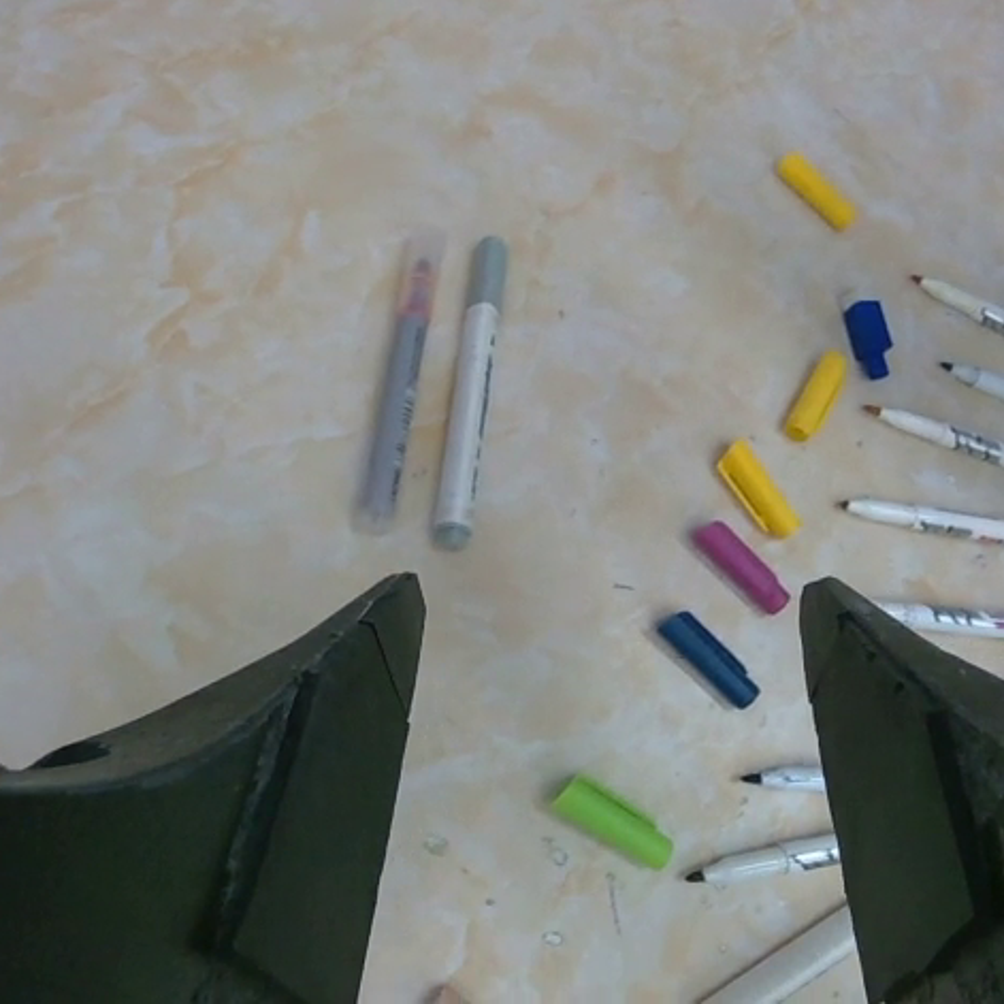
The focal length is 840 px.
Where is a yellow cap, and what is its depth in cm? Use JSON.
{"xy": [808, 184], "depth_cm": 37.6}
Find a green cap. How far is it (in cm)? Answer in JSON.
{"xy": [587, 802], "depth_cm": 26.5}
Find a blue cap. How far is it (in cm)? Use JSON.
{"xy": [691, 640], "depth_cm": 29.2}
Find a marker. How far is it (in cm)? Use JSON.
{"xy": [943, 433], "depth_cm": 35.3}
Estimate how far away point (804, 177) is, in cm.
37.6
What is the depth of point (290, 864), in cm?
8.9
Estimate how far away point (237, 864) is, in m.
0.077
